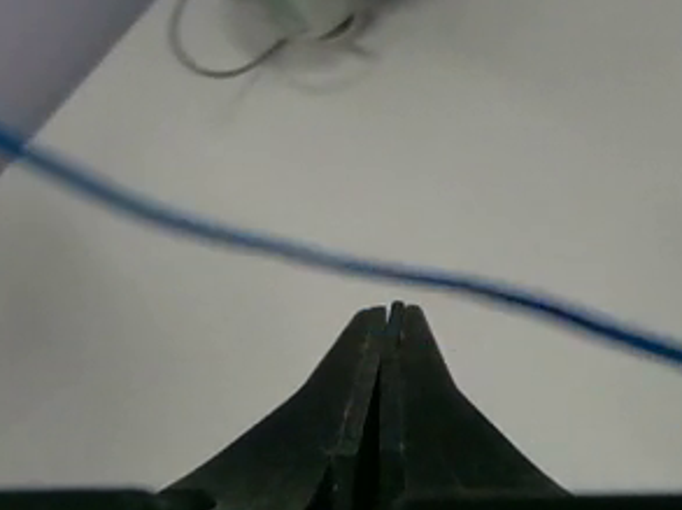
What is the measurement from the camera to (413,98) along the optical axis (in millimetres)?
476

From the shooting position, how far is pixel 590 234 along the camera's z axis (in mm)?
371

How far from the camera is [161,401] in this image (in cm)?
47.2

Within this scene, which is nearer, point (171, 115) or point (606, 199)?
point (606, 199)

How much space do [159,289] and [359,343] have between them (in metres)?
0.408

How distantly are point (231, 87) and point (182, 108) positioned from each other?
4.2 centimetres

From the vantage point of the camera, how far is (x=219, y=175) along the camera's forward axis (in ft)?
1.778

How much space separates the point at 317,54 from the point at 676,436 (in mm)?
325

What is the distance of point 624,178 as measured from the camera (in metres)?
0.373

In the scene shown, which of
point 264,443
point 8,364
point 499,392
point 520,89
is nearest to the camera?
point 264,443

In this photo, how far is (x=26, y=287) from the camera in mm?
603

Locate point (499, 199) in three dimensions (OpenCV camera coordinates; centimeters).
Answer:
(7.1, -2.5, 40.8)

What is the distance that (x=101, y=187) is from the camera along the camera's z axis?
61.3 centimetres

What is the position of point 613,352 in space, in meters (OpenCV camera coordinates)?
(0.102, 0.037, 0.338)

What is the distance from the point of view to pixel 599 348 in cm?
34.3

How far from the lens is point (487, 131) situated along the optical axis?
1.421 ft

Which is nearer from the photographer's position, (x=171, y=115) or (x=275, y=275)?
(x=275, y=275)

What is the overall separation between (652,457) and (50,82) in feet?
1.978

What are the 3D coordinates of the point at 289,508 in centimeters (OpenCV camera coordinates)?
(-0.4, 2.0, 7.3)

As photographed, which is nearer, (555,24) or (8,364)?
(555,24)

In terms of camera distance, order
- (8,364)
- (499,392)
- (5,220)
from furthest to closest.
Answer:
1. (5,220)
2. (8,364)
3. (499,392)

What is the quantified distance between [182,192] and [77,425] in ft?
0.472

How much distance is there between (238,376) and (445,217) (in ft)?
0.411
